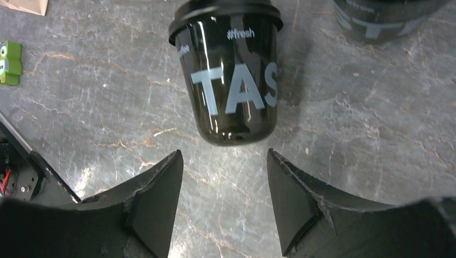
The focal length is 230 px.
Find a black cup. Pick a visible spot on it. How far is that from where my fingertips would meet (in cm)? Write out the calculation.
Where the fingertips would meet: at (224, 156), depth ≈ 15.0 cm
Black cup: at (222, 30), depth ≈ 15.1 cm
Forward = object depth - fingertip depth = 15.1 - 15.0 = 0.1 cm
Right of the fingertips ≈ -0.1 cm
Down from the fingertips ≈ -8.1 cm
Total distance = √(forward² + right² + down²) = √(0.1² + (-0.1)² + (-8.1)²) = 8.1 cm
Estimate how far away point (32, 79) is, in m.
0.381
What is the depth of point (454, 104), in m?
0.164
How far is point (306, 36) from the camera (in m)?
0.206
